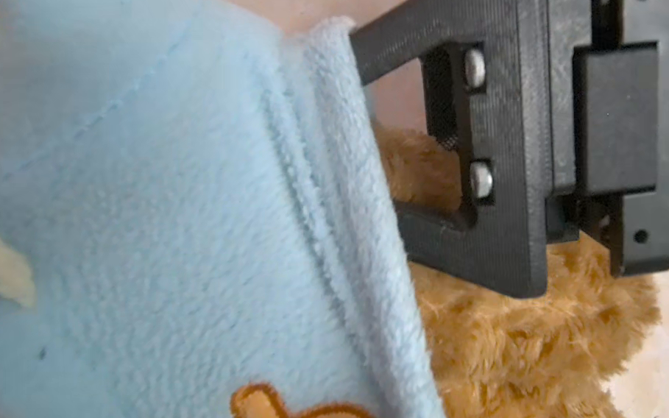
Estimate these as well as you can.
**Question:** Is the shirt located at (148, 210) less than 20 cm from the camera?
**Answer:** yes

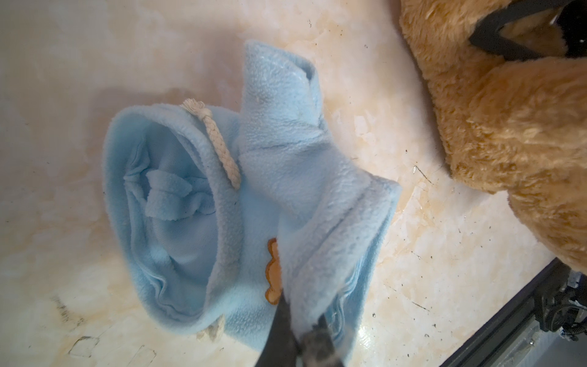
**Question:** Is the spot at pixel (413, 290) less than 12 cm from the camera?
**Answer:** no

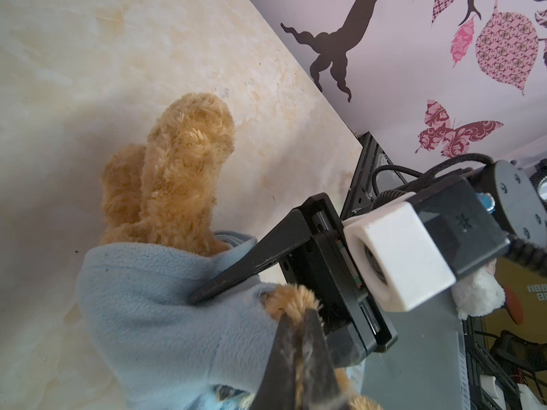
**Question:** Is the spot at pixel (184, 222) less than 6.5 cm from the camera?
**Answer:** no

